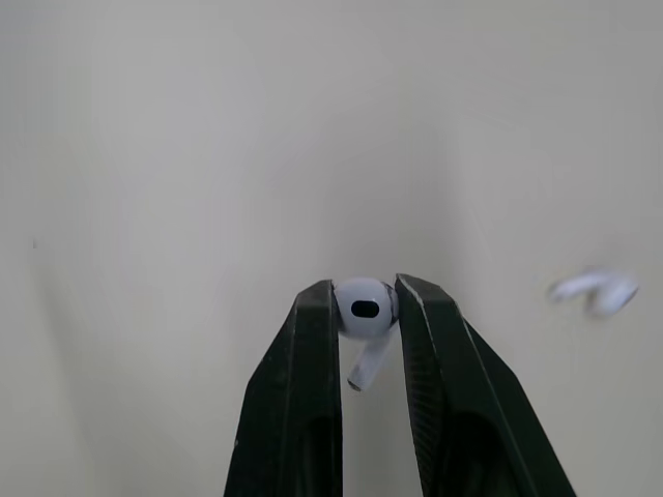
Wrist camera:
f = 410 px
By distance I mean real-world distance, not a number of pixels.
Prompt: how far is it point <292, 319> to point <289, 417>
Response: Estimated: 2.2 cm.

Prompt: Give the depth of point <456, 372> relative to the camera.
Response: 6.5 cm, roughly.

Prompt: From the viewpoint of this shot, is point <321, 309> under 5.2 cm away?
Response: no

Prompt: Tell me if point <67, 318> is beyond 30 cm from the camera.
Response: no

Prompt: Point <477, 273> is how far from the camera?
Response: The camera is 15.6 cm from point <477, 273>.

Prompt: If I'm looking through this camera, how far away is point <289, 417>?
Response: Estimated at 6.1 cm.

